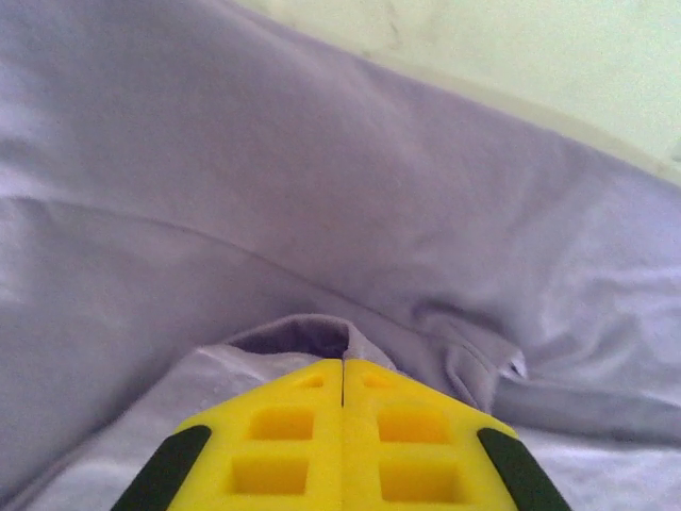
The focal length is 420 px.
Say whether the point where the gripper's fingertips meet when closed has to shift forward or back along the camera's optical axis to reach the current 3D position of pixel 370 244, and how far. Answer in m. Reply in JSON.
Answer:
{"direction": "forward", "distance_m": 0.030}

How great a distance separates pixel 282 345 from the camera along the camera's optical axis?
12.9 centimetres

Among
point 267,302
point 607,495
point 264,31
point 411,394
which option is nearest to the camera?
point 411,394

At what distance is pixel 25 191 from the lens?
10.5cm

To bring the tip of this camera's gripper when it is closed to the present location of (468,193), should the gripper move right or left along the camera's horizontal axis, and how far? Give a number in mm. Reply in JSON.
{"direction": "right", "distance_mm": 38}

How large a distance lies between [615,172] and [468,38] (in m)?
0.07

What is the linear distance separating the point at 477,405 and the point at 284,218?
0.09m

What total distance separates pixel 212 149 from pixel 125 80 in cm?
2.6

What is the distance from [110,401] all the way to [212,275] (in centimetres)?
5.0

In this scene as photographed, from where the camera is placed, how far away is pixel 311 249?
126mm

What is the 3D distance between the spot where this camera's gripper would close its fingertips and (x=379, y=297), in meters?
0.04

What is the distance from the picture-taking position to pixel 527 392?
6.28 inches

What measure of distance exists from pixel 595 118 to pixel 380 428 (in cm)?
12.9

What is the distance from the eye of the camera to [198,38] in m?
0.10

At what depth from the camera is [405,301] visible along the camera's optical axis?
13.5cm

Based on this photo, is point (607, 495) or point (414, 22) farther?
point (607, 495)

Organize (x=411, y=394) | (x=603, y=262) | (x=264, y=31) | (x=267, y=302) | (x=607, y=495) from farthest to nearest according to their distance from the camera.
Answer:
(x=607, y=495) → (x=603, y=262) → (x=267, y=302) → (x=264, y=31) → (x=411, y=394)

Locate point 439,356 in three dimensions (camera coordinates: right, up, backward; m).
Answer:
(0.035, -0.035, -0.143)

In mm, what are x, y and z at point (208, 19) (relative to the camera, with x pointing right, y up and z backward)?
(-32, 58, -102)

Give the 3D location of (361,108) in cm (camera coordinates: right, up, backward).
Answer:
(0.6, 4.0, -11.5)

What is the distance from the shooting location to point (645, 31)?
5.28 inches

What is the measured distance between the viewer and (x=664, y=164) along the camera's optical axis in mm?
149

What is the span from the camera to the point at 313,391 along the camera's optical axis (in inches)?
3.01

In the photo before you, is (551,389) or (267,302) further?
(551,389)

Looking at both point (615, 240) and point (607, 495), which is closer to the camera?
point (615, 240)

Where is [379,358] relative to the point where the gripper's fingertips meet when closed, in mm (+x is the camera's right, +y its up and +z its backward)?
(11, -2, -33)

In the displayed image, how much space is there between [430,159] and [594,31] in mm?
70
